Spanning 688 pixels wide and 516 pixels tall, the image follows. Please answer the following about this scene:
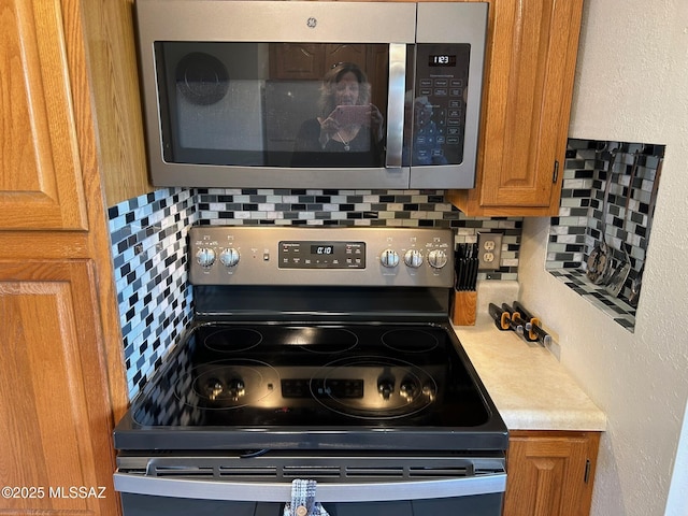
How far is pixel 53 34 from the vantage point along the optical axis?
0.89 metres

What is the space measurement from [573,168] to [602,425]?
677 millimetres

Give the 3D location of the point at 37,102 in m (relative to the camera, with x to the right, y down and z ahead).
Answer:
(-0.56, -0.29, 0.92)

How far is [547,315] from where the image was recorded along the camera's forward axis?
1451mm

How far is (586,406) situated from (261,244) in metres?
0.99

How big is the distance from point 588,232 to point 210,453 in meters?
1.14

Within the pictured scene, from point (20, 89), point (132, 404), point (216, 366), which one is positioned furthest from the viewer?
point (216, 366)

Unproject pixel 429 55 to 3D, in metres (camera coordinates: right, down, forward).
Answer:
(0.20, -0.47, 1.17)

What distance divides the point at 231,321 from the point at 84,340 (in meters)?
0.61

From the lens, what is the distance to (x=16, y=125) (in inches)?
36.6

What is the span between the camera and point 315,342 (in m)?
1.53

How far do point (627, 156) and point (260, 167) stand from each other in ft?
3.02

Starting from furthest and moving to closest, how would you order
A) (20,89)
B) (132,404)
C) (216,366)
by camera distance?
(216,366), (132,404), (20,89)

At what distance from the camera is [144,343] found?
3.99 ft

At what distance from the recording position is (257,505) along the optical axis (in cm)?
105

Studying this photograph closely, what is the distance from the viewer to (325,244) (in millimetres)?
1564

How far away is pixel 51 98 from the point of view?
92cm

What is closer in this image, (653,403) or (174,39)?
(653,403)

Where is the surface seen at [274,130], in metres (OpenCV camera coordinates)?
(-0.17, -0.31, 1.22)

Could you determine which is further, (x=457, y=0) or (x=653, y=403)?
(x=457, y=0)

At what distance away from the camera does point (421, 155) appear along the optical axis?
4.09 feet

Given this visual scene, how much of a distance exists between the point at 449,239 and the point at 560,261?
32cm
